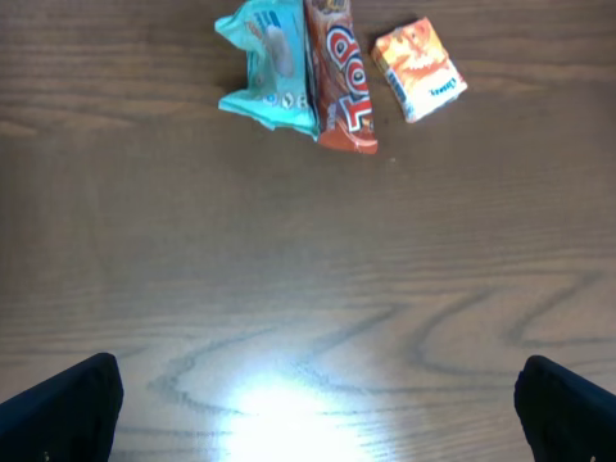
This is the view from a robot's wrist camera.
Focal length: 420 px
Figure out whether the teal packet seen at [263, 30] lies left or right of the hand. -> Should be left.
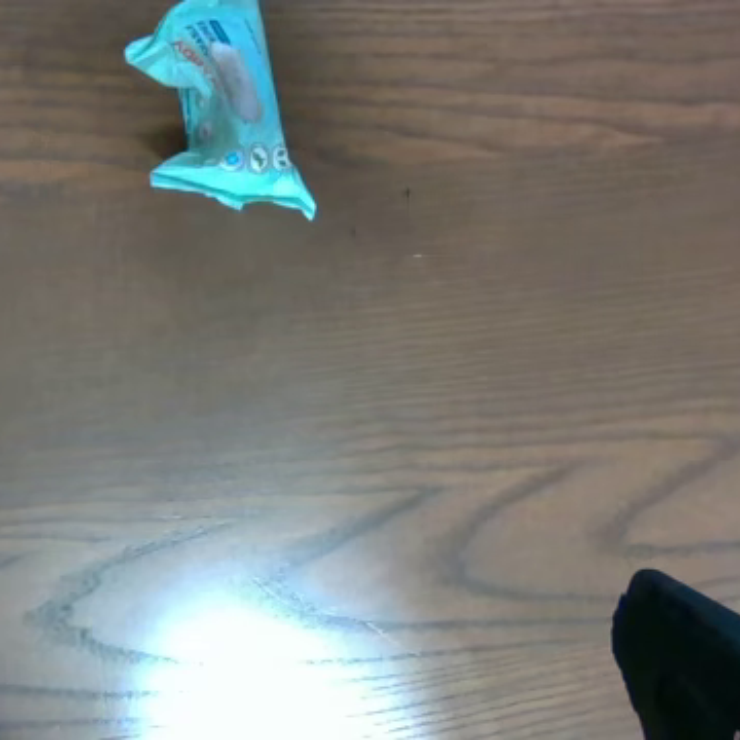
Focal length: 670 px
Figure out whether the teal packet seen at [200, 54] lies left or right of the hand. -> Should be left.
